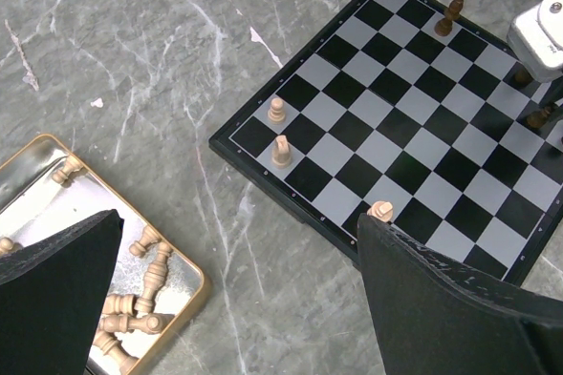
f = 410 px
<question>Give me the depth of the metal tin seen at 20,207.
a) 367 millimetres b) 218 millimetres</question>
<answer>a)</answer>
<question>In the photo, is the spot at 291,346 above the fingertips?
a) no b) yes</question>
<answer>a)</answer>
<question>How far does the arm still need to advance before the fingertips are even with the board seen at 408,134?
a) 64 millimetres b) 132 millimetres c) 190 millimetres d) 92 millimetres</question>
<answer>c)</answer>
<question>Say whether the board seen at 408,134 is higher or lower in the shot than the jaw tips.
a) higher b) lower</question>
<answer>a)</answer>
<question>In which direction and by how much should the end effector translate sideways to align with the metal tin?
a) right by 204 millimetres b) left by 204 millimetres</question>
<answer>b)</answer>
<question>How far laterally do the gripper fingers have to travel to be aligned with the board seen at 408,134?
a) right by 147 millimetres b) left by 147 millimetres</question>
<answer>a)</answer>
